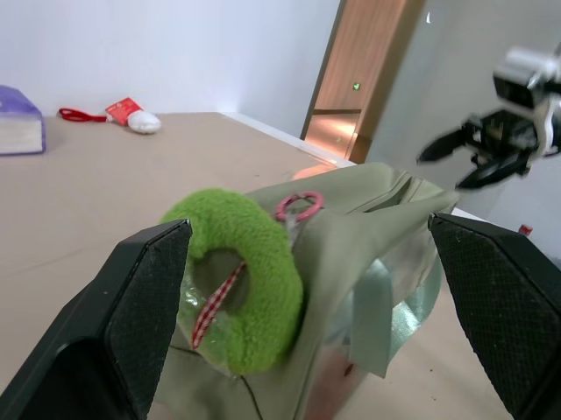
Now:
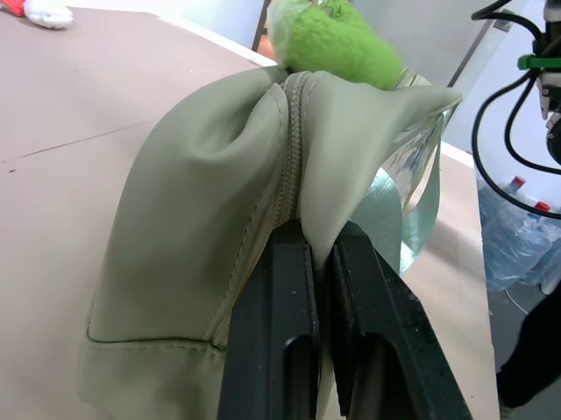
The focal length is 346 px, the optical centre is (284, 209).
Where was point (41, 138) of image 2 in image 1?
[137, 221]
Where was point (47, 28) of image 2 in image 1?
[142, 133]
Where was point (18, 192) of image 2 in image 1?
hidden
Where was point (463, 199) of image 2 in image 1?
hidden
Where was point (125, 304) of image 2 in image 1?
hidden
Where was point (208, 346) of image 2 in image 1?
hidden
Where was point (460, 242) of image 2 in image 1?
hidden
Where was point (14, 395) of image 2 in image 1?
hidden
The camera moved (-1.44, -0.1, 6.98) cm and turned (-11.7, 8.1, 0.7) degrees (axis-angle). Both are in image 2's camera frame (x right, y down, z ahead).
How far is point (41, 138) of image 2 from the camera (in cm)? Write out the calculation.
Same point in image 1: (137, 221)
Lens distortion: too large to triangulate
Depth ≈ 28.2 cm
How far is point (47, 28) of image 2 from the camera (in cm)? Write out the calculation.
Same point in image 1: (142, 133)
Lens distortion: too large to triangulate
Depth ≈ 48.2 cm
